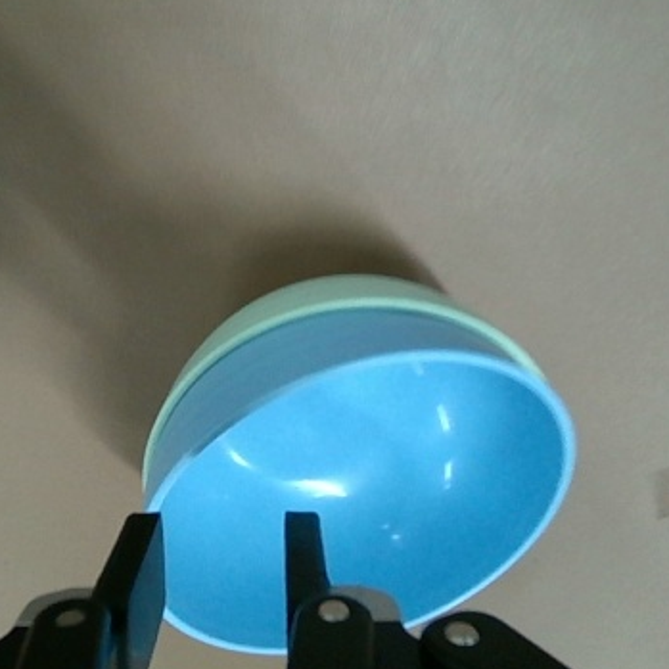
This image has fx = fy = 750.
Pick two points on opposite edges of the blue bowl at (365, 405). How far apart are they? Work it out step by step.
Physical size ≈ 11.9 cm
Edges: (146, 497), (563, 411)
Apparent size = √((563 − 146)² + (497 − 411)²) = 426 px
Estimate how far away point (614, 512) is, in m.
0.330
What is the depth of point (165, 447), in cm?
20.6
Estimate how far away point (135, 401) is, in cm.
28.6
